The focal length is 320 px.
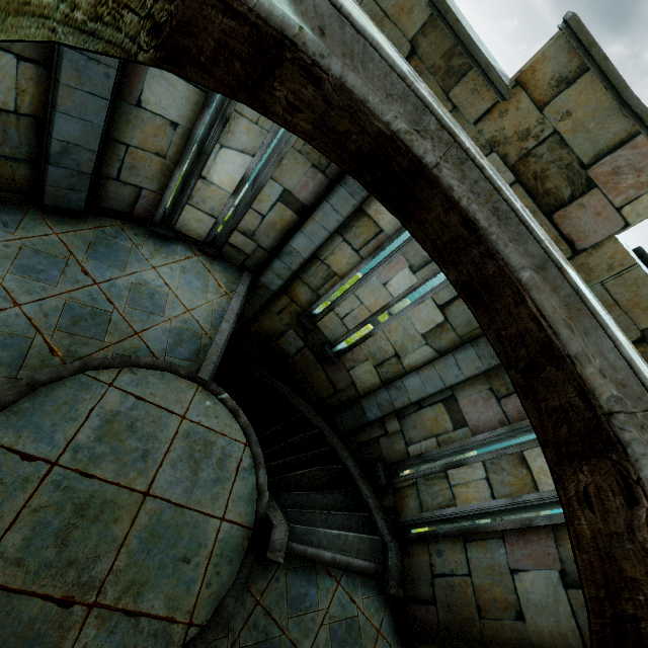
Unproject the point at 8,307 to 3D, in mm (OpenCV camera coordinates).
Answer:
(-3820, -202, 3924)

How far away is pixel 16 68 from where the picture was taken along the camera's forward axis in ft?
11.1

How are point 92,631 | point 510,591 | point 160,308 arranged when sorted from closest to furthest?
point 92,631 < point 510,591 < point 160,308

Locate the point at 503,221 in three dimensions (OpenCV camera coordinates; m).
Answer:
(1.31, -0.75, 2.36)

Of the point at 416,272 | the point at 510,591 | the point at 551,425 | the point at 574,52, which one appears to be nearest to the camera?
the point at 551,425

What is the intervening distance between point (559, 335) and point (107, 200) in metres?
6.18

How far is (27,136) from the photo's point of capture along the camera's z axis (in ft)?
12.9

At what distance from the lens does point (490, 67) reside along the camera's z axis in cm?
395

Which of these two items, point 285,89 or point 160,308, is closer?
point 285,89

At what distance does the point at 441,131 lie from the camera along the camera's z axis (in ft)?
7.22

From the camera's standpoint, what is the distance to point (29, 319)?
4.00 m

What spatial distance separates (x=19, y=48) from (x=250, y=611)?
664 cm

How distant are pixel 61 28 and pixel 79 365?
3952 mm

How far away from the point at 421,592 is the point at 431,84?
23.7 feet

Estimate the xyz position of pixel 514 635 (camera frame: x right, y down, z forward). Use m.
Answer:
(2.27, 3.70, 3.85)

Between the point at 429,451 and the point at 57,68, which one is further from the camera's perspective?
the point at 429,451

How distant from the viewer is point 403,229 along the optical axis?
17.7 ft

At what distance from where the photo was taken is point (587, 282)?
4.29m

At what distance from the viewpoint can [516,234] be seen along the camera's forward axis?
234cm

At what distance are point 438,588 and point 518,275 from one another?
4870mm

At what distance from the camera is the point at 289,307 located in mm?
7176

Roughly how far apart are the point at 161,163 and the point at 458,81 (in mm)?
4299

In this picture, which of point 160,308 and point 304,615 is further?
point 160,308
